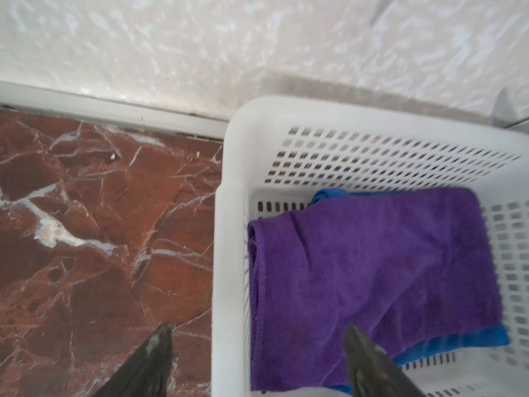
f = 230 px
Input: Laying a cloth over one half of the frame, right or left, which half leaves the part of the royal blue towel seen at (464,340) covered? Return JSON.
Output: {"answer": "right"}
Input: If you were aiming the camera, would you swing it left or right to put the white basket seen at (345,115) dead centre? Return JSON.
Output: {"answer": "right"}
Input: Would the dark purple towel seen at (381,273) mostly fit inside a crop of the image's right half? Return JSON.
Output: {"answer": "yes"}
